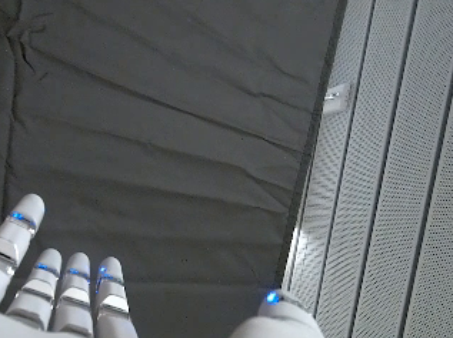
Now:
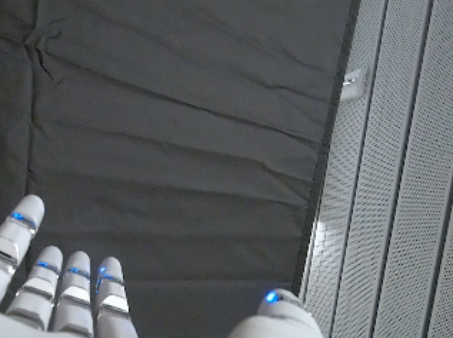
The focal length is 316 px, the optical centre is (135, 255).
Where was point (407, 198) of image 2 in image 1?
[386, 211]
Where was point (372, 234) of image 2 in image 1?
[351, 245]
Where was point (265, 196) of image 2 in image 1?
[247, 202]
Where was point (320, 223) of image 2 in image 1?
[303, 231]
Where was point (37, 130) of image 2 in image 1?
[18, 124]
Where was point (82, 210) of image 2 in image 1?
[62, 207]
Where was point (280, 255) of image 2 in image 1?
[261, 262]
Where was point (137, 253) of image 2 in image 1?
[118, 253]
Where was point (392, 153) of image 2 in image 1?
[372, 166]
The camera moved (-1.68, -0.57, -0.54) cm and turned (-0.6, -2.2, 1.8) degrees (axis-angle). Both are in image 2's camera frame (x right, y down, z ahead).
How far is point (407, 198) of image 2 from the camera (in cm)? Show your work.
In image 1: (386, 211)
Lens distortion: small
Corrected for the turn = (386, 211) rotated by (0.6, 2.2, -1.8) degrees = (405, 198)
Parallax in x = 405 - 407 = -2 px, too small to triangulate
Depth by eye ≈ 131.5 cm
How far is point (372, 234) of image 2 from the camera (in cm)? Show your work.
In image 1: (351, 245)
Lens distortion: small
Corrected for the turn = (351, 245) rotated by (0.6, 2.2, -1.8) degrees = (369, 234)
Parallax in x = 369 - 372 = -3 px, too small to triangulate
Depth by eye ≈ 144.2 cm
